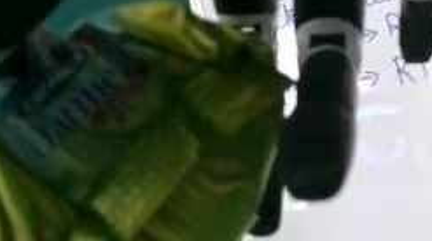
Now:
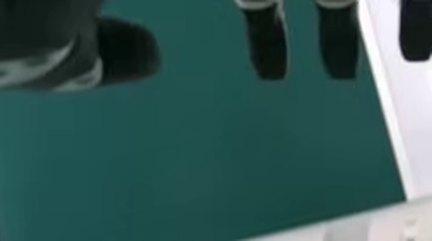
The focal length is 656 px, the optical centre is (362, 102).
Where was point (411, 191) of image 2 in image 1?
out of view
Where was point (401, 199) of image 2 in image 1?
out of view
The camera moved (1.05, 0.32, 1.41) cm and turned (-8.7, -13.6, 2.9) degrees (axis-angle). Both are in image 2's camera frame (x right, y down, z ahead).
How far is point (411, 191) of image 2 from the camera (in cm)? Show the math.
In image 1: out of view, so can't triangulate
Depth by eye ≈ 61.1 cm
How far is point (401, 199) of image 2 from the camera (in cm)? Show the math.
In image 1: out of view, so can't triangulate
Depth by eye ≈ 61.3 cm
